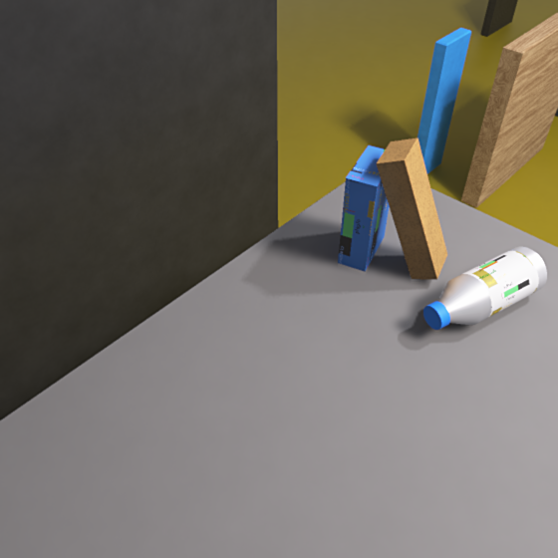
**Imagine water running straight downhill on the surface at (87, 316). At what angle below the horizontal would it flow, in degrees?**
about 90 deg

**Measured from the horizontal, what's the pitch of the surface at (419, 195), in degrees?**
about 67 deg

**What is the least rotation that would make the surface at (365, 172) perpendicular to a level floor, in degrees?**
about 90 deg

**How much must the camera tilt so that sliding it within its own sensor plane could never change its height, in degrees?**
about 45 deg

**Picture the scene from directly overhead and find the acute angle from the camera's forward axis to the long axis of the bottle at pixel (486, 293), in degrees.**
about 59 deg

